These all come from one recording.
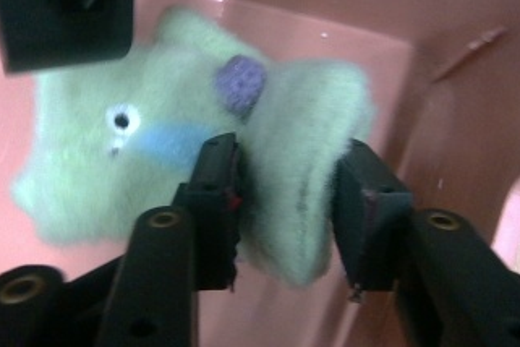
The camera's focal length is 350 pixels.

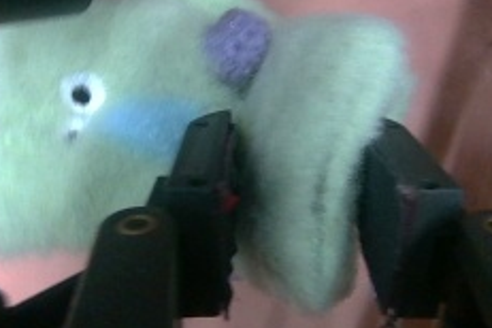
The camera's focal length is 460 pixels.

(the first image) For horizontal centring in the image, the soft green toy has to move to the right.
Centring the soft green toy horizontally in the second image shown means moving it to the right.
